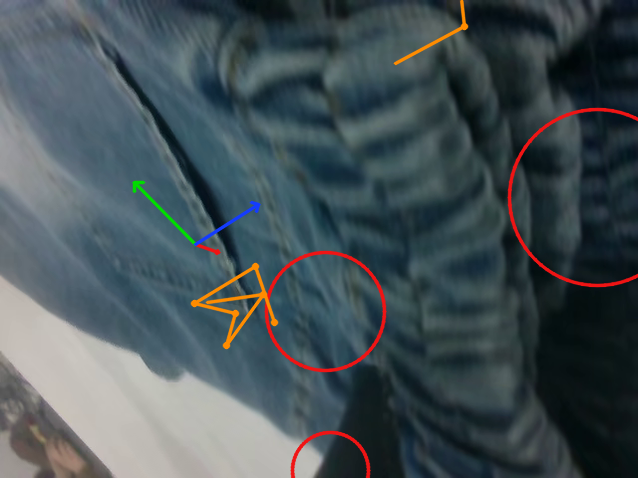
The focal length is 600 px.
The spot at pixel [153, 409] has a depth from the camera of 53 centimetres.
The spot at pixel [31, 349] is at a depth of 75 centimetres.
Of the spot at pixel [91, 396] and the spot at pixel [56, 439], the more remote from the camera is the spot at pixel [56, 439].
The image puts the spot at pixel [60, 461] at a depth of 228 centimetres.
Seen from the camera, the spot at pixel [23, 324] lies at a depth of 69 centimetres.
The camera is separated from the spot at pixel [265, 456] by 41 centimetres.
